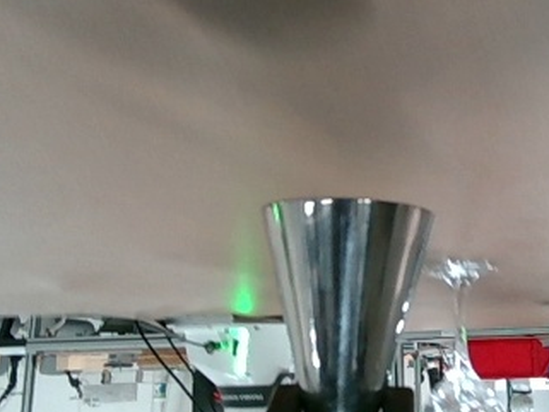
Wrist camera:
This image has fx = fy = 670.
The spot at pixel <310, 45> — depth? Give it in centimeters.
about 16.7 cm
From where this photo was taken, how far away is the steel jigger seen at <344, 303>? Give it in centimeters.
about 13.5 cm
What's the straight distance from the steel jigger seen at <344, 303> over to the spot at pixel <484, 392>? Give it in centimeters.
about 43.5 cm
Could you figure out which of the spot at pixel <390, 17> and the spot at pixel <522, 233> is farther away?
the spot at pixel <522, 233>
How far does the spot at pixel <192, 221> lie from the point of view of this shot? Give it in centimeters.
about 37.8 cm
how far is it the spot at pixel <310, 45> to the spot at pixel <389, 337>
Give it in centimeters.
about 7.5 cm
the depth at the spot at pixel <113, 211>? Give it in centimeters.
about 35.5 cm
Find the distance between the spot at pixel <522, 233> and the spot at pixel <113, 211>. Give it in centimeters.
about 24.5 cm
